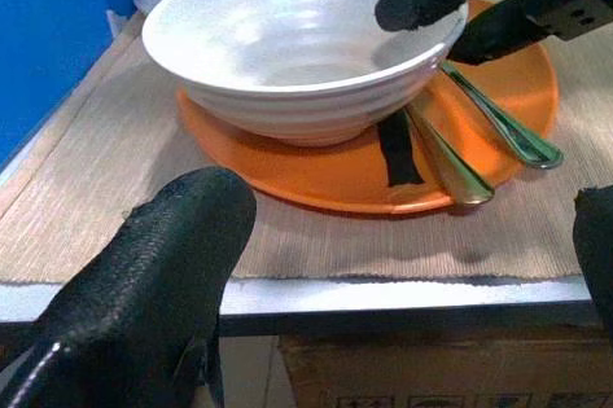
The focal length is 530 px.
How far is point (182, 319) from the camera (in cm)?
7.2
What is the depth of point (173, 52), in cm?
26.6
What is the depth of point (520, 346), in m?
0.40
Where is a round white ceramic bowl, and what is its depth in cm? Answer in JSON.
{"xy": [275, 43], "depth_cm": 32.0}
